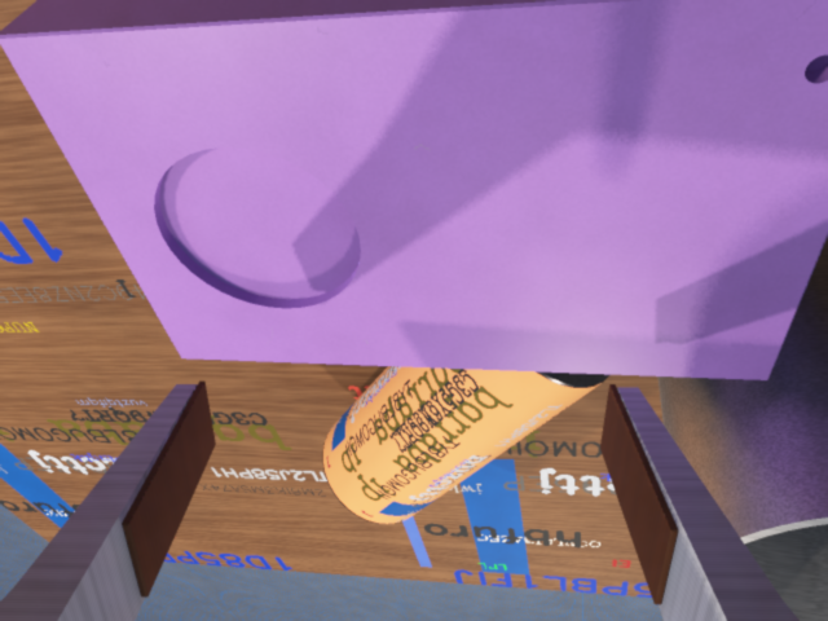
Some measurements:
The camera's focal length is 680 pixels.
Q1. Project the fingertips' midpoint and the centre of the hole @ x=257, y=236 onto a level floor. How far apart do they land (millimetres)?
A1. approximately 44 millimeters

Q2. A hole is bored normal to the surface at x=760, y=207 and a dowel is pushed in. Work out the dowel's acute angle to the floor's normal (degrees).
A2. approximately 0°

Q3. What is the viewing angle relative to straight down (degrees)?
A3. approximately 48°

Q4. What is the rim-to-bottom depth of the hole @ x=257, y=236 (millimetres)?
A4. approximately 3 millimeters

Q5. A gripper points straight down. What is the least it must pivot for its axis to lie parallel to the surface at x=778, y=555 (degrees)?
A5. approximately 0°

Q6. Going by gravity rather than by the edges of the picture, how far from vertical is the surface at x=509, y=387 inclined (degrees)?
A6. approximately 76°

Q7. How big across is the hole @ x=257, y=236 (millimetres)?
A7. approximately 48 millimeters

